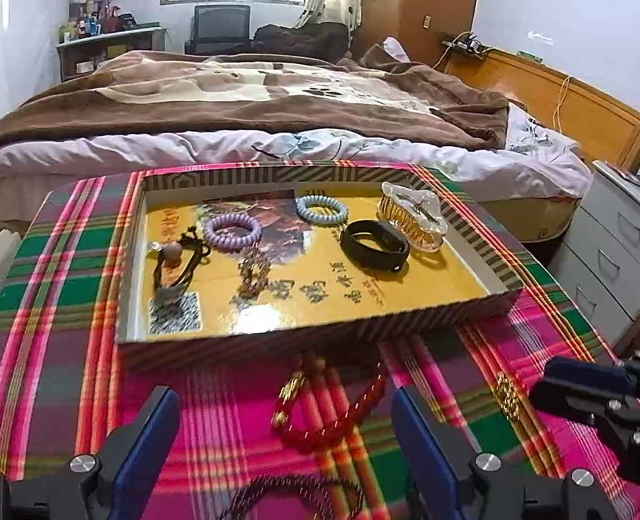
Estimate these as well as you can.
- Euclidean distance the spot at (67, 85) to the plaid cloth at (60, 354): 100 centimetres.
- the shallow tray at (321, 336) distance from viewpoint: 23 centimetres.
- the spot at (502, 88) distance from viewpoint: 164 centimetres.
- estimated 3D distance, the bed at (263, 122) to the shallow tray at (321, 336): 68 centimetres.
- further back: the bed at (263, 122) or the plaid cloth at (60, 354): The bed.
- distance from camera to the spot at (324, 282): 29 centimetres.
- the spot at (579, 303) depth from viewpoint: 94 centimetres.
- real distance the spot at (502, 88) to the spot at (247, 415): 209 centimetres.
